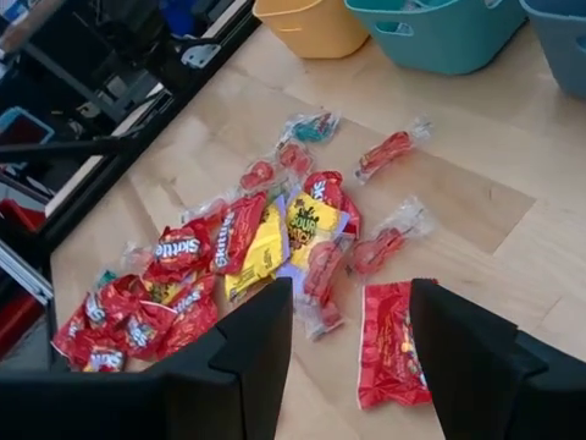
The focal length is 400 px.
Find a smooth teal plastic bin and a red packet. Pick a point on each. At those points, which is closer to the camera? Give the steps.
Smooth teal plastic bin: at (443, 37), depth ≈ 30.7 cm
Red packet: at (392, 380), depth ≈ 23.7 cm
Depths: 23.7 < 30.7
Closer to the camera: red packet
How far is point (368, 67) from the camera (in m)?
0.432
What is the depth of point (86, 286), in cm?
52.0
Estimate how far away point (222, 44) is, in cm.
65.4
